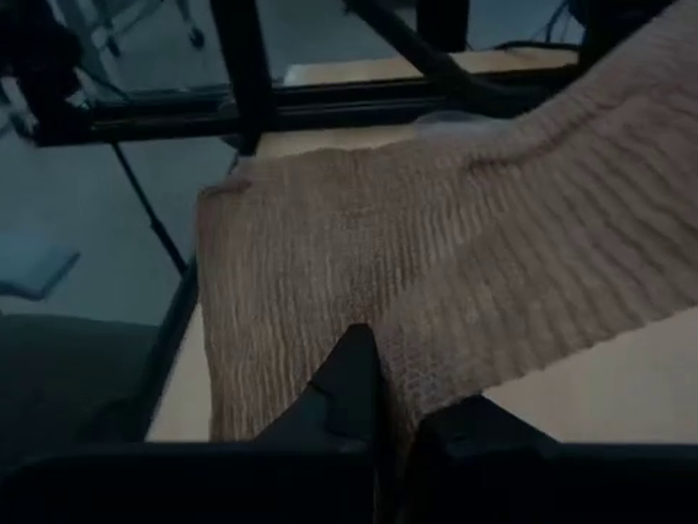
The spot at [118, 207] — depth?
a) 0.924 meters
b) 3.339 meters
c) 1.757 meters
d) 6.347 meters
c)
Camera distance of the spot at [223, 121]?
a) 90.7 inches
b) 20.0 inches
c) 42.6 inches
b)
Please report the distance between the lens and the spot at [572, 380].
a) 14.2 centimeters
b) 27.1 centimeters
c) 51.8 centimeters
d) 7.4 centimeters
b)
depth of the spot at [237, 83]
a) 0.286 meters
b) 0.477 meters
b)
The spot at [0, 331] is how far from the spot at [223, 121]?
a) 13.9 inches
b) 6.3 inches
a)
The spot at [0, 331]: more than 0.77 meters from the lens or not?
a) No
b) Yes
a)
